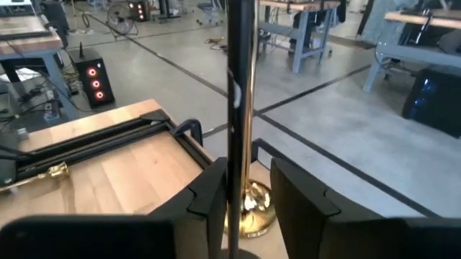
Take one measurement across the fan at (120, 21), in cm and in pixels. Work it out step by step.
Actual size ≈ 55.8 cm
Edge pixels: (108, 27), (130, 17)
Apparent size = sqrt((130 - 108)^2 + (27 - 17)^2) = 24 px
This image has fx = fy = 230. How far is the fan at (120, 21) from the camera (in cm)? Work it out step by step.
Distance = focal length * actual size / apparent size = 230 * 55.8 / 24 = 534.8 cm
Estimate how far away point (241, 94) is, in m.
0.075
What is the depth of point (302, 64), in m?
3.510
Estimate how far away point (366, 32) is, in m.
4.340
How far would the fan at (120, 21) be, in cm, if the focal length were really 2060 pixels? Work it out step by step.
Distance = focal length * actual size / apparent size = 2060 * 55.8 / 24 = 4789.5 cm
